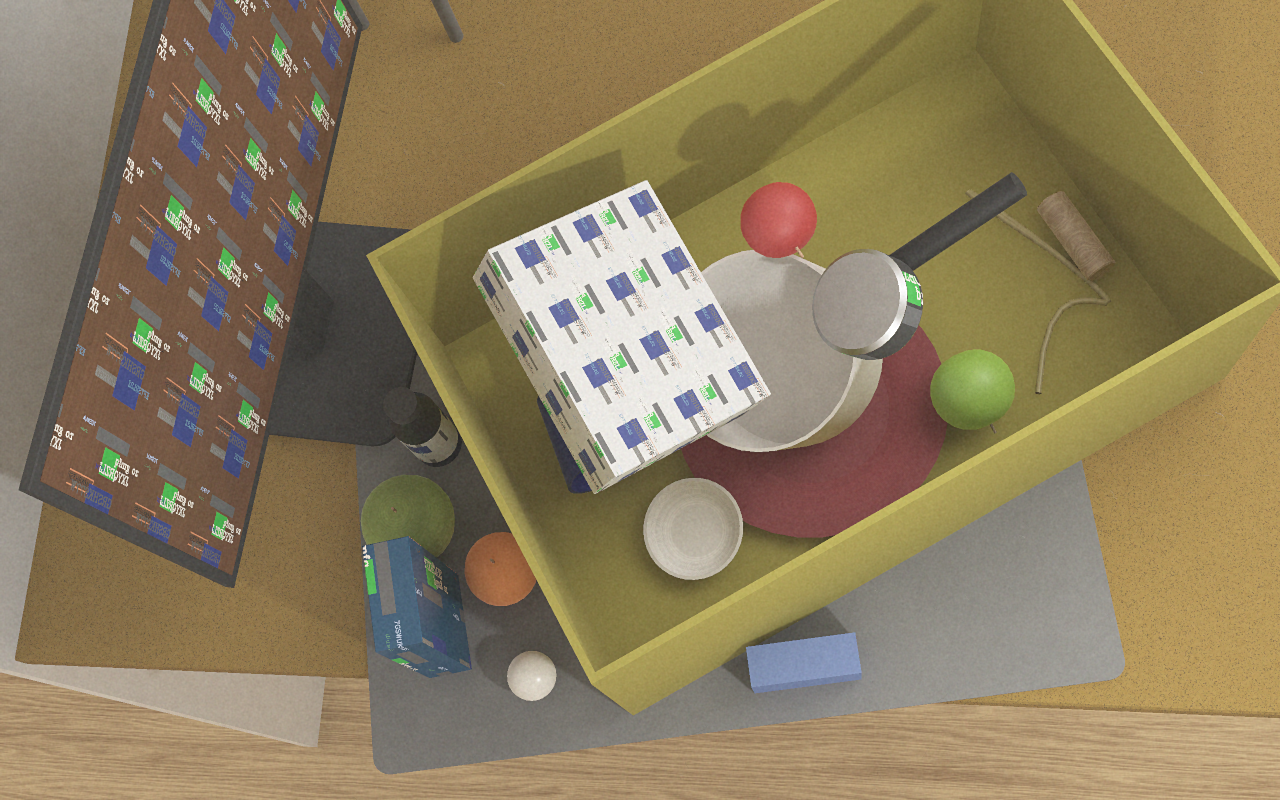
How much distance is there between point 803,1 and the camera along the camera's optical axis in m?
1.503

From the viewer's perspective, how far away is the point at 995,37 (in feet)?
4.565

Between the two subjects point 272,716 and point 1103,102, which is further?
point 272,716

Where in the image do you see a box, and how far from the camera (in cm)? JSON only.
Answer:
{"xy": [619, 334], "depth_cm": 119.4}

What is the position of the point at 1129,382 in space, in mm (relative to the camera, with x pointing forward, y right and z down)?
(1131, 368, -13)

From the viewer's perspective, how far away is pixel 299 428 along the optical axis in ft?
4.667

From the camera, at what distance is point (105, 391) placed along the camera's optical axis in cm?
104.0

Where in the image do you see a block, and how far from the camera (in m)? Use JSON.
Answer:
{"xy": [804, 663], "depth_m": 1.259}

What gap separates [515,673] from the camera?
4.242 feet

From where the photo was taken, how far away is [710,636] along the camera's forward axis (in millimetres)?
1171

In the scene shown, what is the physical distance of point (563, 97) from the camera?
1507 millimetres

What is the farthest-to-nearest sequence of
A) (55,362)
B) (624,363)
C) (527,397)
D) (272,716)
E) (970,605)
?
(272,716)
(527,397)
(970,605)
(624,363)
(55,362)

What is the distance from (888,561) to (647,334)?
0.290 m

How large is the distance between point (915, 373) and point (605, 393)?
1.073 feet

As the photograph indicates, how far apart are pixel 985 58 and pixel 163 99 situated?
2.539 ft

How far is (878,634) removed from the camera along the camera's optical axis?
1301 mm

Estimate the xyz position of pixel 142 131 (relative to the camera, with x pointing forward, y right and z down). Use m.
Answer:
(1.053, -0.348, -0.188)

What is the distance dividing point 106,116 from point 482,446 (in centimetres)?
63.3

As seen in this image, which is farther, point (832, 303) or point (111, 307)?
point (832, 303)
